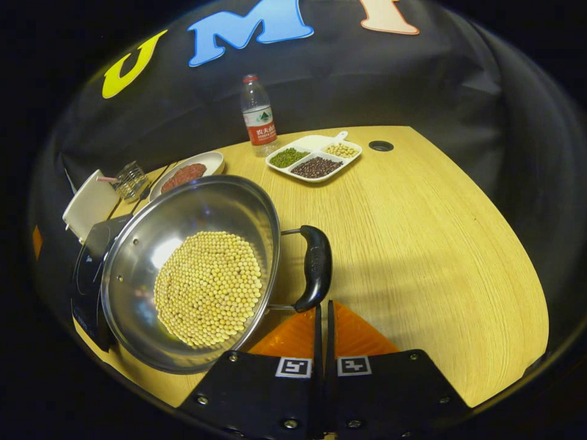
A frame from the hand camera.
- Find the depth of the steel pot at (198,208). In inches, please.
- around 10.6 in
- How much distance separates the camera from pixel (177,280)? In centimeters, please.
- around 21.9 cm
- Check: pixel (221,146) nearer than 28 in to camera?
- yes
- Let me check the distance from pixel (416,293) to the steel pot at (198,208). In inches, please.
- around 12.0 in
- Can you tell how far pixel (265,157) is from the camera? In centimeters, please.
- around 42.0 cm
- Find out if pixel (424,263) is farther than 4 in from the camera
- yes
